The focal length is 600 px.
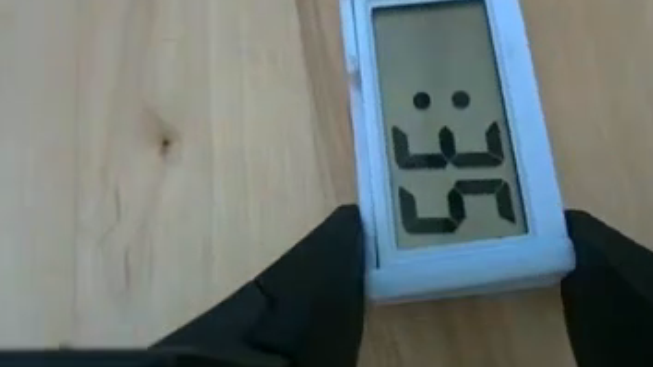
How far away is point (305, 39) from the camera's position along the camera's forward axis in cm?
11.6

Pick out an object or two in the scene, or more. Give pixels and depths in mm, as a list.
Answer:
- white clock (452, 126): 97 mm

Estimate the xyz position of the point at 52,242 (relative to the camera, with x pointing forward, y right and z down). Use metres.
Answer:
(0.110, -0.046, 0.010)

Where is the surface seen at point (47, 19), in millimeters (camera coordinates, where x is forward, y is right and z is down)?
(123, -55, -33)

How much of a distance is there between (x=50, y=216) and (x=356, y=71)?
0.194 ft

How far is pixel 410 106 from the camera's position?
0.10m

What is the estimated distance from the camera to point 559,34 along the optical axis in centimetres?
11.0

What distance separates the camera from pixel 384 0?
0.10 m

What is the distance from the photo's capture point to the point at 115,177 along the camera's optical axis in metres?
0.11

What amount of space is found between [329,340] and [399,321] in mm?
24

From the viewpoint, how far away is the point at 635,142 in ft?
0.34

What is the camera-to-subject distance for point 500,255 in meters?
0.09

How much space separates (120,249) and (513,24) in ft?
0.26

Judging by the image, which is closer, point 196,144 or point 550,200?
point 550,200

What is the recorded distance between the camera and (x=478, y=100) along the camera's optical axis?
97 millimetres

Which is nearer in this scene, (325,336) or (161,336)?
(325,336)

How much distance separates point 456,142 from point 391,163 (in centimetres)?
1.1
